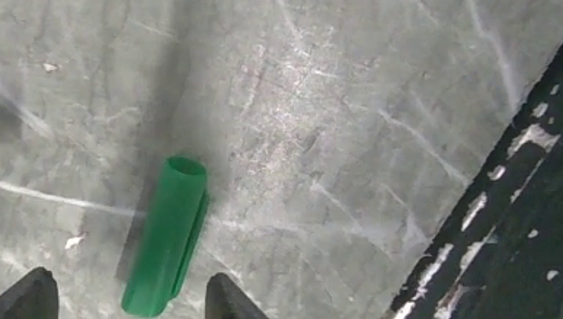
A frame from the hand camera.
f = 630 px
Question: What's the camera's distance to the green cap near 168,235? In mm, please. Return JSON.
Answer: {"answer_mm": 153}

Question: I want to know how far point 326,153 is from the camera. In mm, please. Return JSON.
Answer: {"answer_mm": 159}

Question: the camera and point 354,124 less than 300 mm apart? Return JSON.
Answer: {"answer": true}

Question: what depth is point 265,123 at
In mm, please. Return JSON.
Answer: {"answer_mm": 152}

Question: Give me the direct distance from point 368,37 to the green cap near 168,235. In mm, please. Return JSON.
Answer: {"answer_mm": 65}

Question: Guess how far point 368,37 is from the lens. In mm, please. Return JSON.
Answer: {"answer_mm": 149}

